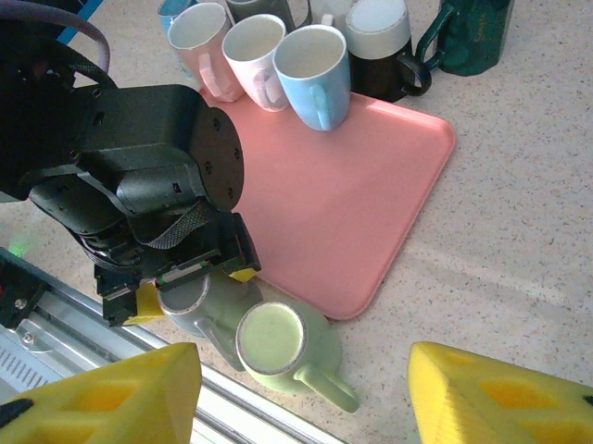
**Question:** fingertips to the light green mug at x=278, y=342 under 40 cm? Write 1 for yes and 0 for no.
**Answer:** 1

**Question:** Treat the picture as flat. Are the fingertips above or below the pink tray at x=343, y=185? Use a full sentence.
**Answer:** The fingertips appear below the pink tray at x=343, y=185 in the picture.

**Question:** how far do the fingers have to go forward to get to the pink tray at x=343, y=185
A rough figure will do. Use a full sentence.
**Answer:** Looking down the gripper's axis, the fingertips are behind the pink tray at x=343, y=185 by 34 cm.

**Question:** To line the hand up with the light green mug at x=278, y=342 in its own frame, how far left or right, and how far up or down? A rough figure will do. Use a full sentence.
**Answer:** In the gripper's frame, pointing the fingers straight at the light green mug at x=278, y=342 calls for a shift of 2 cm left and 13 cm down.

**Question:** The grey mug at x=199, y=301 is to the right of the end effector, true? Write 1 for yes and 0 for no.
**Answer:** 0

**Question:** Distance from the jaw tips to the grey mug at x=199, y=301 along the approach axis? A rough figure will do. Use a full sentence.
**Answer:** The forward distance from the fingertips along the approach axis to the grey mug at x=199, y=301 is 18 cm.

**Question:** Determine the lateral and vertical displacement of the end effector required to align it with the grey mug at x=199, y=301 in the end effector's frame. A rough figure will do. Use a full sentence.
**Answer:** To line the gripper up with the grey mug at x=199, y=301 in its own frame, it should move 9 cm left and 12 cm down.

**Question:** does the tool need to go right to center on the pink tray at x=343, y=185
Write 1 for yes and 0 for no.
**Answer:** 1

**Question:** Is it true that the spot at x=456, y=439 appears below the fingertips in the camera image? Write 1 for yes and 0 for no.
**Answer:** 1.

